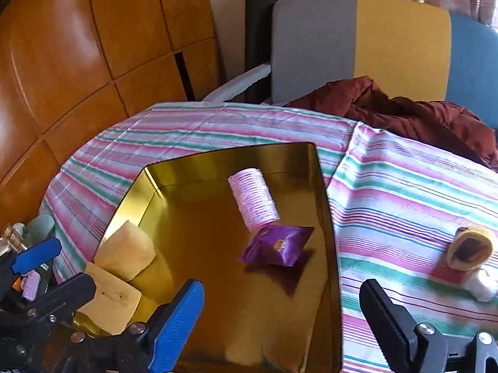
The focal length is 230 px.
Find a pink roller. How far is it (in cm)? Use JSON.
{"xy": [247, 184], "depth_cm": 24.7}
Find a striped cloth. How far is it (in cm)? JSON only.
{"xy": [401, 196], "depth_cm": 29.4}
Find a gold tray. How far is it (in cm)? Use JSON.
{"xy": [270, 324], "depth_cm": 20.5}
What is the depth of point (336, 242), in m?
0.194
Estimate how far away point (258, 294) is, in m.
0.226
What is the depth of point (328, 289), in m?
0.222
